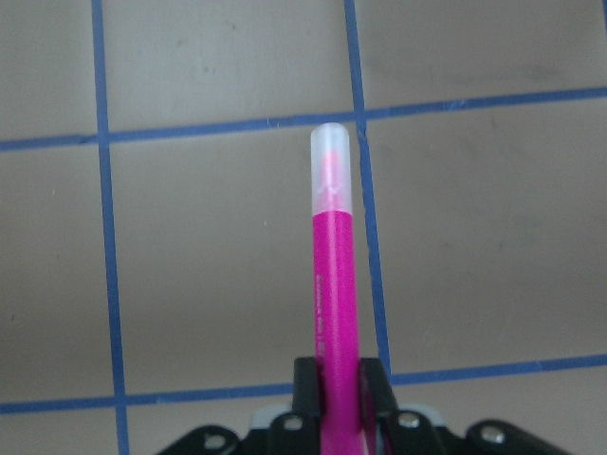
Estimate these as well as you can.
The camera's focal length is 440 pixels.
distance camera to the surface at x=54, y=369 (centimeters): 40
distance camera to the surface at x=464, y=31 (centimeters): 41
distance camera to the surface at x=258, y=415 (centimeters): 13
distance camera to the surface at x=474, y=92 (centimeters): 41
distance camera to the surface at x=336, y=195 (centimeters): 17
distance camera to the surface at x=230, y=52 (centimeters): 41
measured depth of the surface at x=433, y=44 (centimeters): 41
